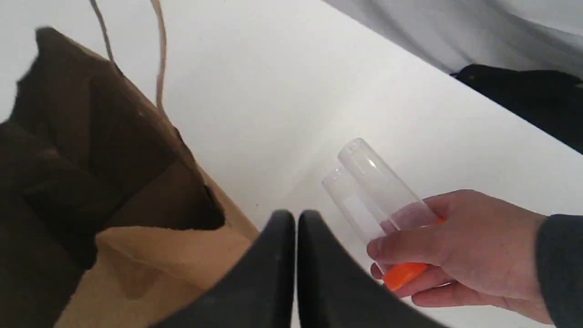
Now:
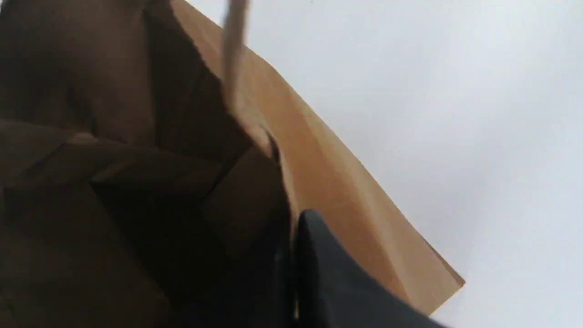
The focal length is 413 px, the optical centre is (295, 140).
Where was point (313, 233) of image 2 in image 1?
on the gripper
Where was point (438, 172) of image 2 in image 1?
[322, 194]
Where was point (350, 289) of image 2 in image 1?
on the gripper
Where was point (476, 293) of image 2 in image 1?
hidden
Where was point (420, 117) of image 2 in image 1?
[316, 157]
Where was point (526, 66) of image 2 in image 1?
[383, 138]
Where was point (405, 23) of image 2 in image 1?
[316, 95]
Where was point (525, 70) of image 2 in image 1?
[383, 140]
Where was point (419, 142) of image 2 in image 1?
[313, 173]
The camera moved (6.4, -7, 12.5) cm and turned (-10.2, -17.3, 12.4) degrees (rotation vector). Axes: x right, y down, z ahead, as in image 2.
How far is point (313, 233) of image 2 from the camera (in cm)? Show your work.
In image 1: it moves with the camera, so can't triangulate
Depth by eye ≈ 9.9 cm
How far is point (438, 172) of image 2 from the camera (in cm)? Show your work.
In image 1: (322, 194)
Lens distortion: small
Corrected for the turn = (322, 194) rotated by (10.2, 17.3, -12.4) degrees = (456, 100)
Disparity in y = 100 - 172 = -72 px
Pixels from centre = 100 - 140 = -40 px
Depth = (focal length × move down - pixels from centre × move ahead) / disparity = (413 × (-7) - (-40) × 12.5) / (-72) = (-2891 - (-500)) / (-72) = -2391 / (-72) = 33.2 cm
